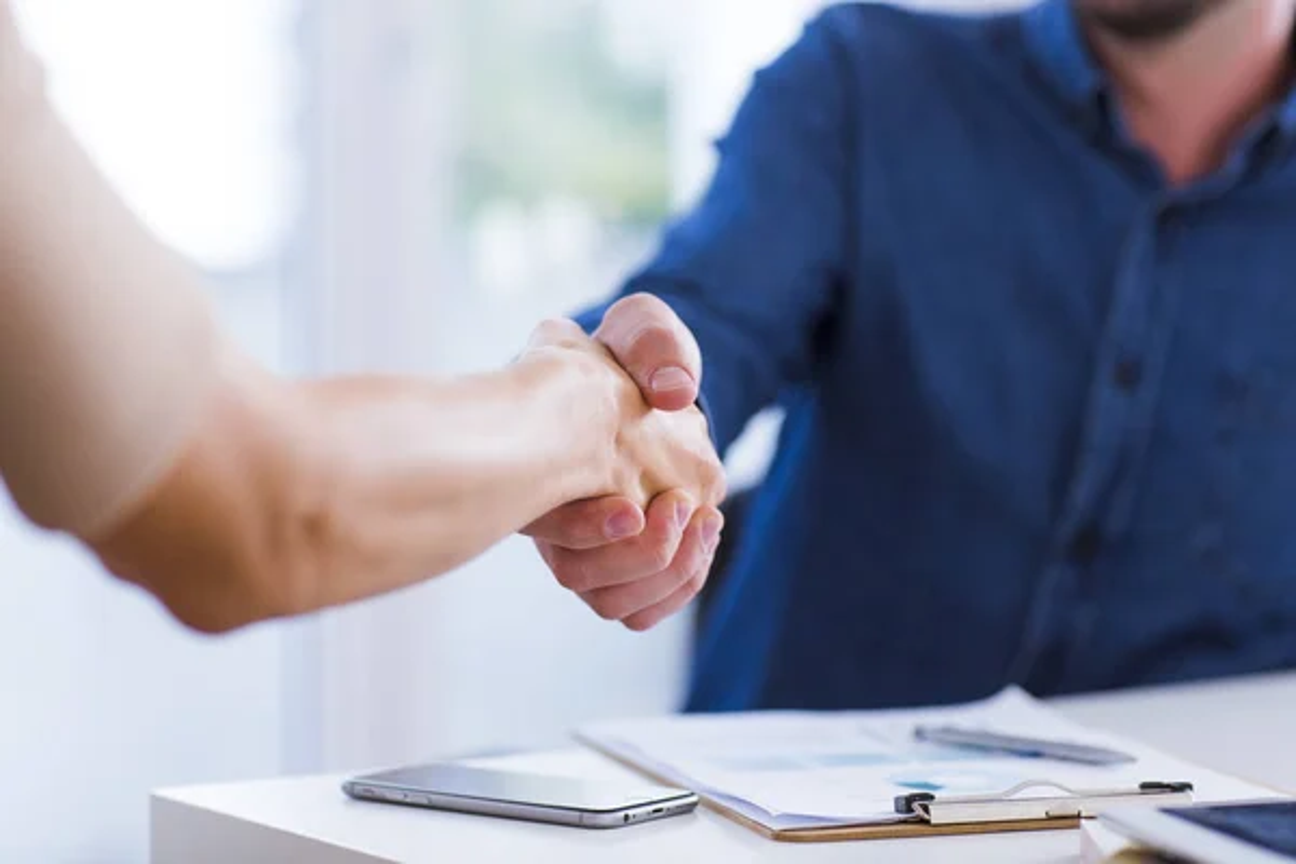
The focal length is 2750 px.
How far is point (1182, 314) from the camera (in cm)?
166.1
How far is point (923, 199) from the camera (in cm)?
167.8
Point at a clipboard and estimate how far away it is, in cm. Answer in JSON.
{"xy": [962, 811], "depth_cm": 107.3}
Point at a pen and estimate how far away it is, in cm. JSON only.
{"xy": [1020, 746], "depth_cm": 119.9}
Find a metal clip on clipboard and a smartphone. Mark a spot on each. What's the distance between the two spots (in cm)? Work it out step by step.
Metal clip on clipboard: pixel (1037, 802), depth ≈ 107.9 cm
Smartphone: pixel (523, 793), depth ≈ 109.2 cm
Offset in the image plane ≈ 20.3 cm
Depth offset = 109.2 − 107.9 = 1.3 cm
Distance = √(offset in the image plane² + depth offset²) = √(20.3² + 1.3²) = 20.3 cm
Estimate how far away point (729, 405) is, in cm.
150.3
